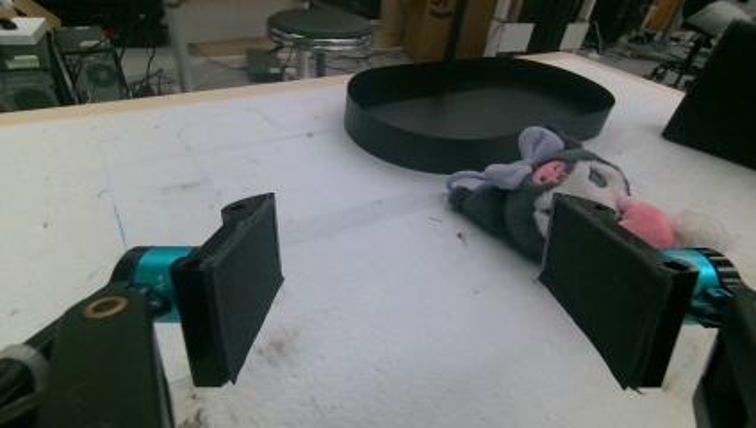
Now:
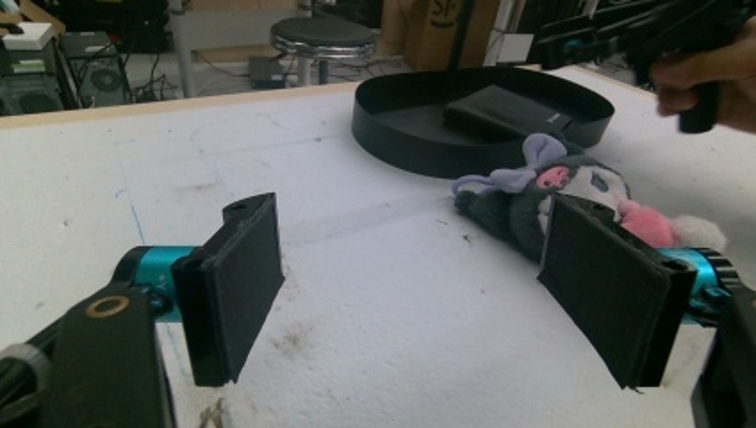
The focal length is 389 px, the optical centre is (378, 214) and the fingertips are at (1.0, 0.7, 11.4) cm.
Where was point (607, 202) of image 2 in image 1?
[606, 198]
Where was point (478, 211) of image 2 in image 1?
[473, 208]
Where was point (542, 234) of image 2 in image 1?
[540, 233]
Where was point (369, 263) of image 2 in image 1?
[359, 263]
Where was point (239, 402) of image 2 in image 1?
[219, 413]
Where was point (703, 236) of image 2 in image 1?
[705, 233]
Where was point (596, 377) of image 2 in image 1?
[593, 381]
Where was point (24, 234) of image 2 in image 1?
[0, 237]
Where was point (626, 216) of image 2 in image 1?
[625, 213]
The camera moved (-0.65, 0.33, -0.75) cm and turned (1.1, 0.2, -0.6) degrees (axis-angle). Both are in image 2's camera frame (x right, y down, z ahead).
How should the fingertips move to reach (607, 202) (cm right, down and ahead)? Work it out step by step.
In image 1: (606, 198)
Lens distortion: small
With the camera's turn undone = (606, 198) rotated by (-1.1, -0.2, 0.6) degrees = (604, 208)
Parallax in y = 208 - 202 = 6 px, too small to triangulate
Depth ~ 20.7 cm
Right of the camera = (x - centre x) * depth / focal length = (607 - 378) * 20.7 / 389 = 12.2 cm
Down from the camera = (y - centre y) * depth / focal length = (202 - 214) * 20.7 / 389 = -0.6 cm
From the fingertips = (right, down, depth) - fingertips = (12.2, -0.6, 20.7) - (1.0, 0.7, 11.4) = (11.2, -1.3, 9.3) cm
Between the fingers? no
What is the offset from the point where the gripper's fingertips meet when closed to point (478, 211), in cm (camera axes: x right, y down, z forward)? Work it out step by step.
In image 1: (473, 208)
Lens distortion: small
With the camera's turn undone = (473, 208) rotated by (-1.1, -0.2, 0.6) degrees = (472, 216)
Parallax in x = 472 - 478 = -6 px, too small to triangulate
Depth ~ 25.3 cm
Right of the camera = (x - centre x) * depth / focal length = (478 - 378) * 25.3 / 389 = 6.5 cm
Down from the camera = (y - centre y) * depth / focal length = (211 - 214) * 25.3 / 389 = -0.2 cm
From the fingertips = (right, down, depth) - fingertips = (6.5, -0.2, 25.3) - (1.0, 0.7, 11.4) = (5.5, -0.9, 13.9) cm
Between the fingers? no
